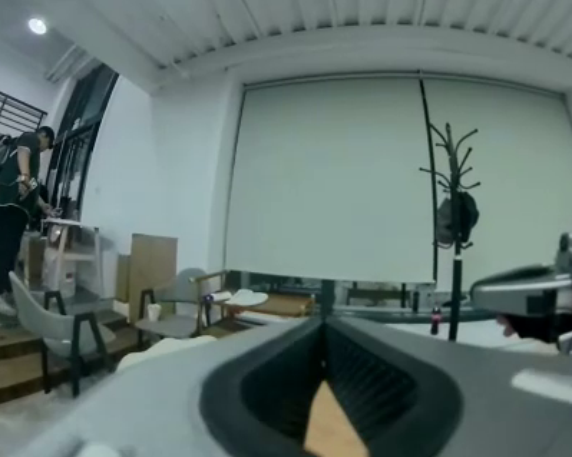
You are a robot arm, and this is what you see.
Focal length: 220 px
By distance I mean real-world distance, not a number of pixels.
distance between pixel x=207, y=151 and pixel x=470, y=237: 8 ft
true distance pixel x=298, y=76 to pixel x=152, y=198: 6 ft
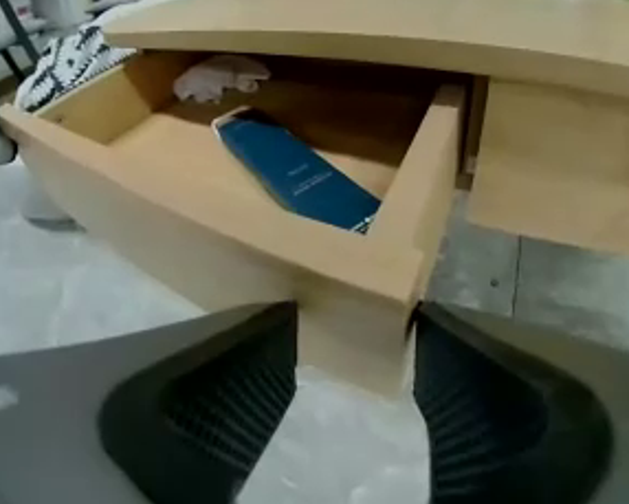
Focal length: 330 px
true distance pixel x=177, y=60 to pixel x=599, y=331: 2 ft
